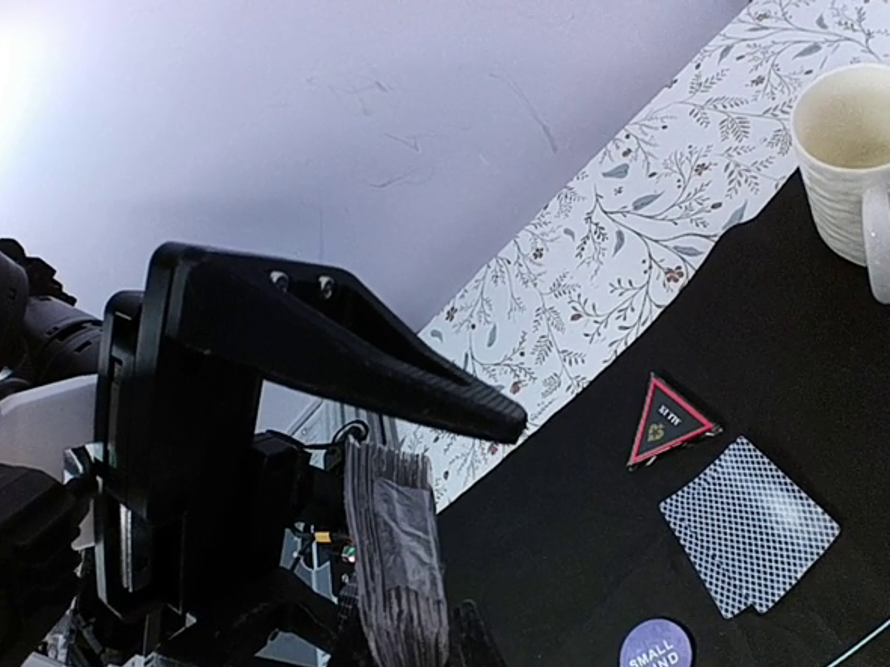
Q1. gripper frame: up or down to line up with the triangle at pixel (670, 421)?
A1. Down

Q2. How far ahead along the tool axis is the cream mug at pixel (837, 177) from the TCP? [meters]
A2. 0.149 m

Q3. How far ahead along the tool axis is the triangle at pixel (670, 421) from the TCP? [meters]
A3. 0.192 m

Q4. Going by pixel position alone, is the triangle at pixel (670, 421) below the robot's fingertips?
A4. No

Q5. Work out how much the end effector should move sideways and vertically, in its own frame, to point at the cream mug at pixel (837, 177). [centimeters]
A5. Right by 22.1 cm, up by 9.2 cm

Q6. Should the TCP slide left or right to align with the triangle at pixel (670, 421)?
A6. Right

